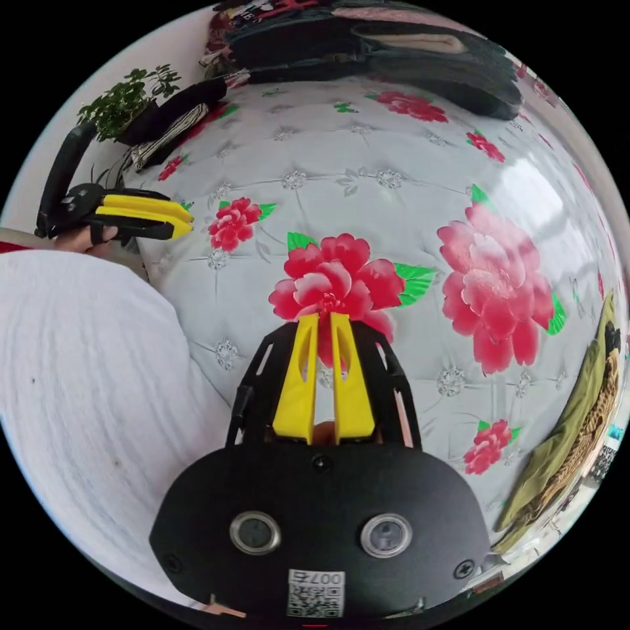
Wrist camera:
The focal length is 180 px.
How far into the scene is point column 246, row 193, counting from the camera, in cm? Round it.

15

